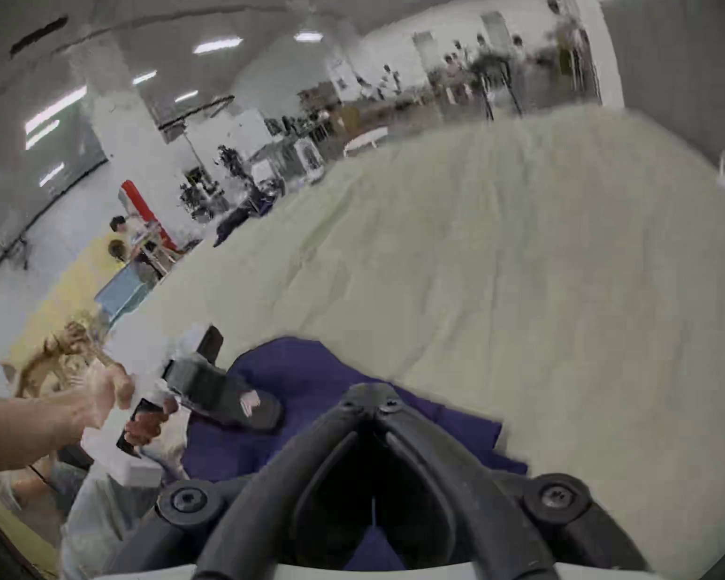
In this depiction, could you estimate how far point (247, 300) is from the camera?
487mm

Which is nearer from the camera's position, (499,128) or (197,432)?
(197,432)

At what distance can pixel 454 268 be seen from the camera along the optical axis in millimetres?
311

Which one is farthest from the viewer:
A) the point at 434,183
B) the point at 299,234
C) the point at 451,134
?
the point at 451,134

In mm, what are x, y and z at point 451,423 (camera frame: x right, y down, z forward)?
(68, 105, 184)

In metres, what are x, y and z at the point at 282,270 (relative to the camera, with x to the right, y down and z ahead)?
(-0.158, -0.037, 0.511)

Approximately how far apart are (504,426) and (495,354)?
0.219ft

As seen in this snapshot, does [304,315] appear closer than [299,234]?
Yes

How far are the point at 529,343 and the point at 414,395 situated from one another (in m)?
0.11

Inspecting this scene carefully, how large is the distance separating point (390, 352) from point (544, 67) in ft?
24.86

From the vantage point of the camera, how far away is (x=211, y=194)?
11.893 feet

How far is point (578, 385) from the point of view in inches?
6.08

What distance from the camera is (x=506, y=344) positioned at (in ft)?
0.70

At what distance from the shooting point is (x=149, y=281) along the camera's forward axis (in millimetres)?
2632

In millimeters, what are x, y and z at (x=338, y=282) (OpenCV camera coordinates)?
(-37, -11, 398)

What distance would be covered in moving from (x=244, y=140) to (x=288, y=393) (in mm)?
6218

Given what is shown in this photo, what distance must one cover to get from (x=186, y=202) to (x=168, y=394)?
13.904ft

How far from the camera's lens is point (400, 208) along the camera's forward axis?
0.49 m

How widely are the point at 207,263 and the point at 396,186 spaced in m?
0.70

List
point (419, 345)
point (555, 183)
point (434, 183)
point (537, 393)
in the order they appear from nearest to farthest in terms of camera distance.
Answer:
point (537, 393)
point (419, 345)
point (555, 183)
point (434, 183)

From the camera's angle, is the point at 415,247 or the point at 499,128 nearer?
the point at 415,247

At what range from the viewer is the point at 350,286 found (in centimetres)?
37.7

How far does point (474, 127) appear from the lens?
0.73 meters
